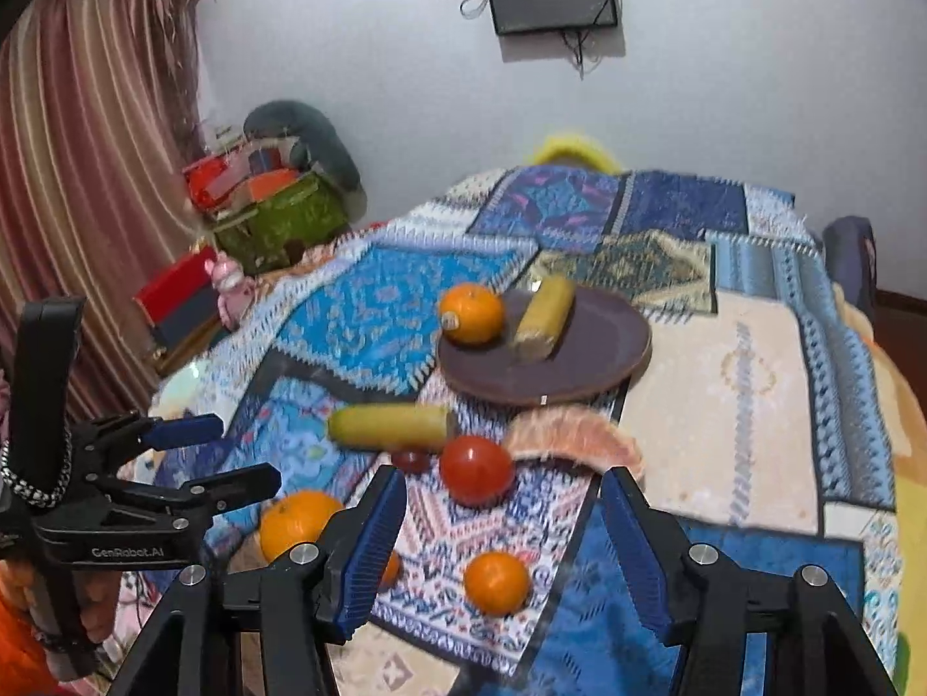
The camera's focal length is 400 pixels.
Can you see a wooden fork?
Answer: no
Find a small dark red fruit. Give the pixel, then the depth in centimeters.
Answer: (412,459), 28.7 centimetres
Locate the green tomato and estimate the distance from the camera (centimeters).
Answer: I can't spot any green tomato.
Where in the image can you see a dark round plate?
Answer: (597,350)
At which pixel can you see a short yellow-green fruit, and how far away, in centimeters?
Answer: (545,318), 34.8 centimetres
